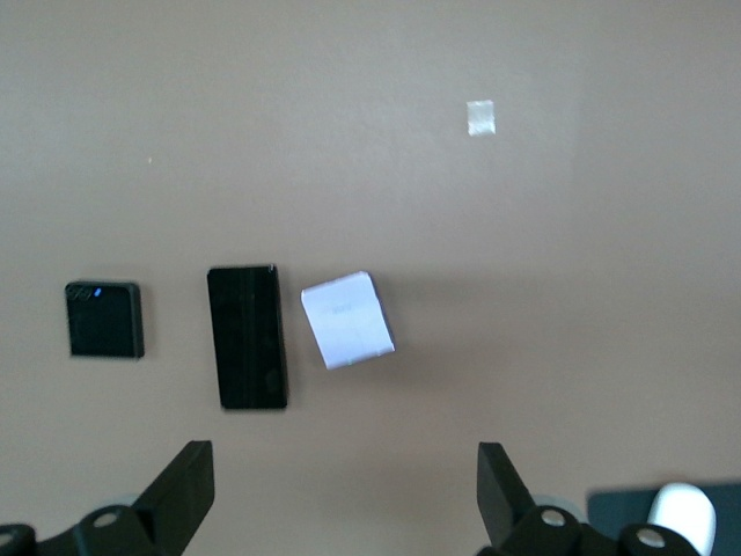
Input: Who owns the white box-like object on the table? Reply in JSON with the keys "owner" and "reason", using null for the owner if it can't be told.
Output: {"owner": null, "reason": "The photo can't show who owns it."}
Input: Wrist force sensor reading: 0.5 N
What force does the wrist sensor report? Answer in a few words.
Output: 0.5 N
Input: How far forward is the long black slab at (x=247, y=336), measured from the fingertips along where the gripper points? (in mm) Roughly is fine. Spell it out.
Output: Three hundred millimetres.
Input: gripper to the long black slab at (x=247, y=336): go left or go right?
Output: Left.
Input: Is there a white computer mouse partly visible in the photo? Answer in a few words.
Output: Yes, there is.
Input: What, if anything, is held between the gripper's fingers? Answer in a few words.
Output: Nothing
